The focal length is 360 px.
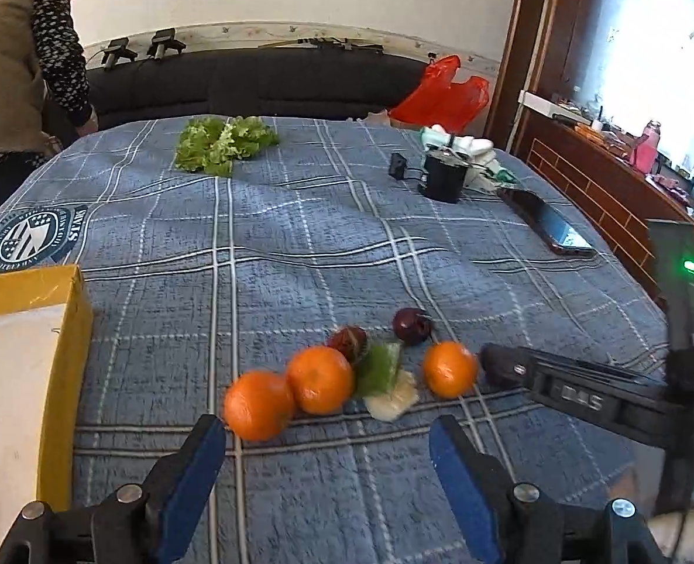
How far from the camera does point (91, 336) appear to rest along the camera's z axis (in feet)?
0.68

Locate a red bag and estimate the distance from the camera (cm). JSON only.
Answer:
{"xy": [443, 95], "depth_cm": 106.4}

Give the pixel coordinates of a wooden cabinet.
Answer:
(626, 179)

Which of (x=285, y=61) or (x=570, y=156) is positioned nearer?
(x=570, y=156)

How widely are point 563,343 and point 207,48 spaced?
168.9cm

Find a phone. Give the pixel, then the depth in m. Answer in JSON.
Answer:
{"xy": [546, 220], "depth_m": 0.431}

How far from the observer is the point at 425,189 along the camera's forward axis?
44.1 centimetres

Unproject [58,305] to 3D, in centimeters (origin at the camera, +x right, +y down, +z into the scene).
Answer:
(-21.8, 1.1, 20.8)

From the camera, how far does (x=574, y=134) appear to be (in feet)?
3.17

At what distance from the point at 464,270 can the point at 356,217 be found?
0.354ft

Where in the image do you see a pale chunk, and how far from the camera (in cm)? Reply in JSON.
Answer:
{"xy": [392, 399], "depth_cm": 19.2}

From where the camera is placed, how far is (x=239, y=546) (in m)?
0.13

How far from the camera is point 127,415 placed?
0.555ft

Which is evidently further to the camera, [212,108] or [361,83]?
[361,83]

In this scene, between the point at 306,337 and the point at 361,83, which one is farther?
the point at 361,83

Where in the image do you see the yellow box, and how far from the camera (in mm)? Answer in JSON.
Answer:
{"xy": [63, 353], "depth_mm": 154}

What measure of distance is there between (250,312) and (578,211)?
21.10 inches

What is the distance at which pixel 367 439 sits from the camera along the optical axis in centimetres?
18.6

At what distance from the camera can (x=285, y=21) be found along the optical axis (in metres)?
1.29

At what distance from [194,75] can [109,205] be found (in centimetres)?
118.6

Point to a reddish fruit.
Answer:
[346,341]

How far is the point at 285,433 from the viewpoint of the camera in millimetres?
182

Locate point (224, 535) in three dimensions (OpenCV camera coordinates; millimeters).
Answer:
(-57, 118, 131)
